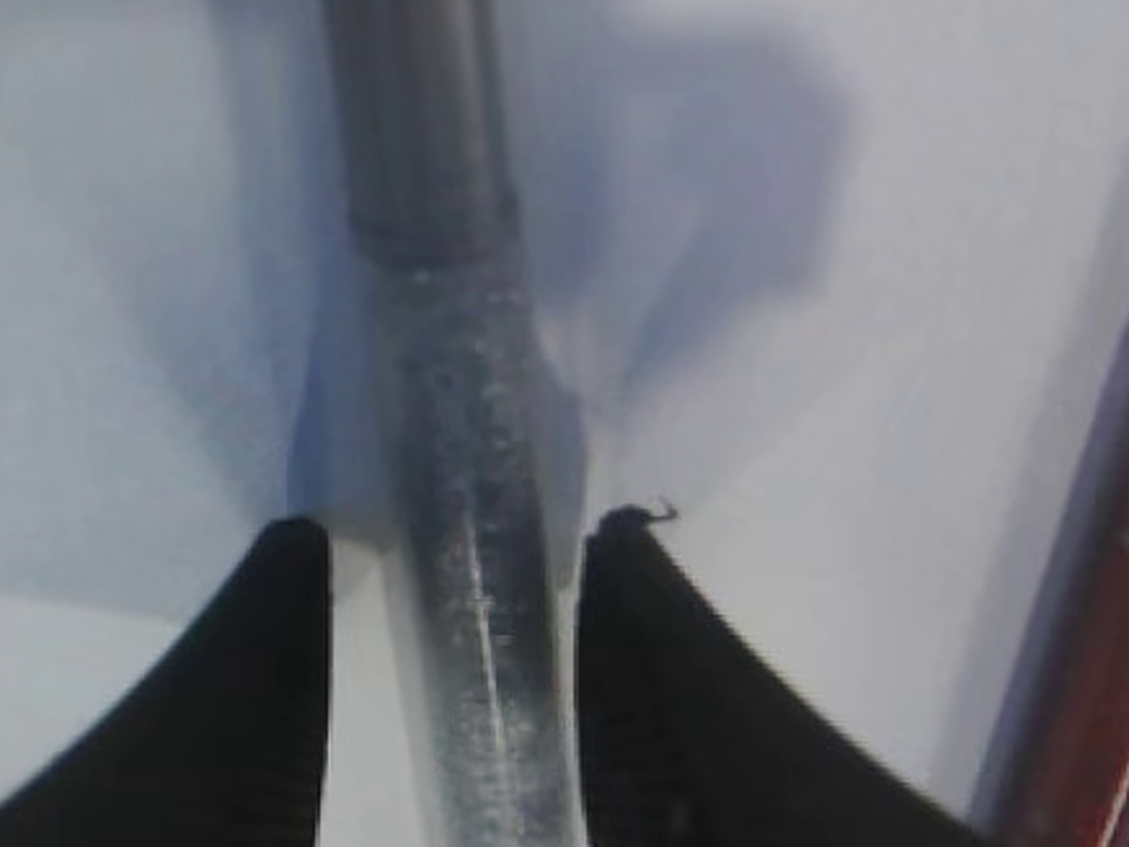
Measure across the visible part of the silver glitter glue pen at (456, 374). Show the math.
True span ≈ 1.5 cm
Endpoints: (379, 385), (538, 364)
Span in pixels = √((538 − 379)² + (385 − 364)²) = 160 px
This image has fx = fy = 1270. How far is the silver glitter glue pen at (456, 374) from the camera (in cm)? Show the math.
Depth = focal length × true span ÷ span in pixels = 1270 × 1.5 ÷ 160 = 11.9 cm
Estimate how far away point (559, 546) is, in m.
0.131
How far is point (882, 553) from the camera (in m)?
0.138
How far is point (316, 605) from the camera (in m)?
0.105
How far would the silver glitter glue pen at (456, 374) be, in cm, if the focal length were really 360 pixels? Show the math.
Depth = focal length × true span ÷ span in pixels = 360 × 1.5 ÷ 160 = 3.4 cm
